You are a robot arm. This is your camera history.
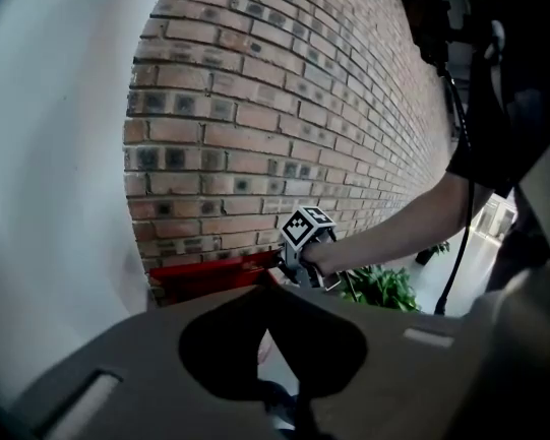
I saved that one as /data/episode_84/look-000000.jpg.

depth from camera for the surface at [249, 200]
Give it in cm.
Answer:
43.5
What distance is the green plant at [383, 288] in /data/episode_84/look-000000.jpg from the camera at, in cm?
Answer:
64.8
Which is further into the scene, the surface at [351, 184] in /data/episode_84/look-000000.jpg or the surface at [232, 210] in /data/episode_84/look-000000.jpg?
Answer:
surface at [351, 184] in /data/episode_84/look-000000.jpg
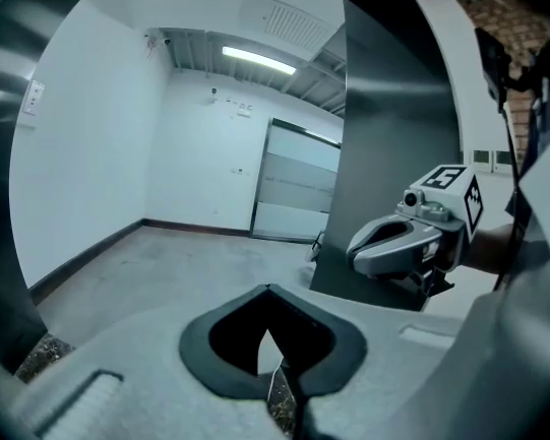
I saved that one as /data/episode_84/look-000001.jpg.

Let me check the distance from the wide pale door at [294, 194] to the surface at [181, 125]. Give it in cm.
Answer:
267.5
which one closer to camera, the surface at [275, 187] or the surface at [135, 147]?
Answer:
surface at [135, 147]
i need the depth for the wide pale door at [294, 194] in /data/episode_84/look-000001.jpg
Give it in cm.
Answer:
328.5
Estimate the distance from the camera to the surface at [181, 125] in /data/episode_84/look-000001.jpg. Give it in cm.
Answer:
229.5
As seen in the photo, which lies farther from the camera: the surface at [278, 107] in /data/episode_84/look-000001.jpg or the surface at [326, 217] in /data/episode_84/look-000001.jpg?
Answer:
surface at [326, 217] in /data/episode_84/look-000001.jpg
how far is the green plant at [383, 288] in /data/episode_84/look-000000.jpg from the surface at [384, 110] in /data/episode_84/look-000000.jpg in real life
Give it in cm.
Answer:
87.8
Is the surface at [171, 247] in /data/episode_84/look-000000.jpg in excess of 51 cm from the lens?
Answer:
no
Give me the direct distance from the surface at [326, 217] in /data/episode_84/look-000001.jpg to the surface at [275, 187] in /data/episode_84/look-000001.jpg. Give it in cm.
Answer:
151.2
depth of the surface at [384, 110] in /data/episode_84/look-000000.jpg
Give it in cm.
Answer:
56.3
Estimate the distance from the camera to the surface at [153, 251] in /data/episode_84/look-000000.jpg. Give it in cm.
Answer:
34.8
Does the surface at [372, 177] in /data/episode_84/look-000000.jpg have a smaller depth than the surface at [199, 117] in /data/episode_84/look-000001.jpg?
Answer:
yes
